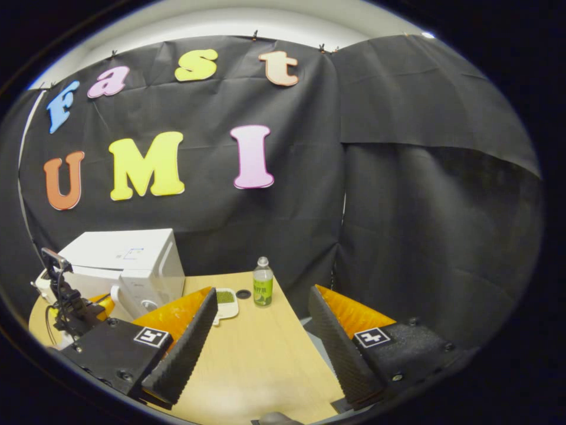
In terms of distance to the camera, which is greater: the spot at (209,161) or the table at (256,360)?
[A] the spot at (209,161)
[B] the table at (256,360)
[A]
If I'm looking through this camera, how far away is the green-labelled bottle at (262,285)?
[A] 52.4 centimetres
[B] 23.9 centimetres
[A]
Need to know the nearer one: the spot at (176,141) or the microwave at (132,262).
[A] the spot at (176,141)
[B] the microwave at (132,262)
[B]
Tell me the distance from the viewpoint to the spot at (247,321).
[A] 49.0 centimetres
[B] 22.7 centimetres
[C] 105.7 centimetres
[A]
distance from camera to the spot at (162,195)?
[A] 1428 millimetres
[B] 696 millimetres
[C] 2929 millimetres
[B]
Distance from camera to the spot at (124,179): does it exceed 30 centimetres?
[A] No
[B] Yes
[B]
